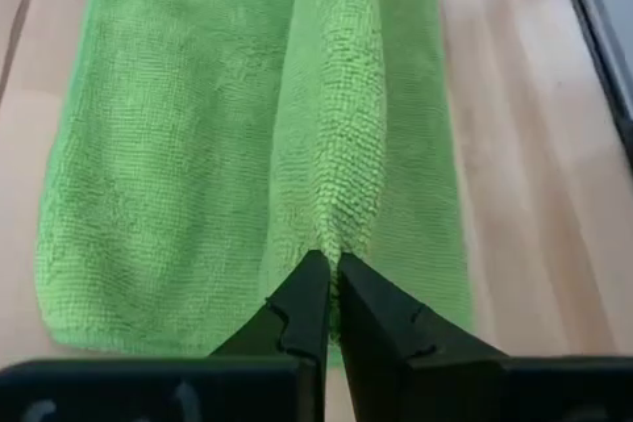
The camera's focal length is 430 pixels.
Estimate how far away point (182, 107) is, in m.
0.177
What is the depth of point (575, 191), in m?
0.259
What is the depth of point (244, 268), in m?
0.163
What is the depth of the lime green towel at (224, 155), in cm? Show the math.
Physical size ≈ 18.7 cm
Edge pixels: (51, 155), (452, 155)
Apparent size = 452 - 51 = 401 px
Distance from the camera = focal length × physical size / apparent size = 430 × 18.7 / 401 = 20.1 cm
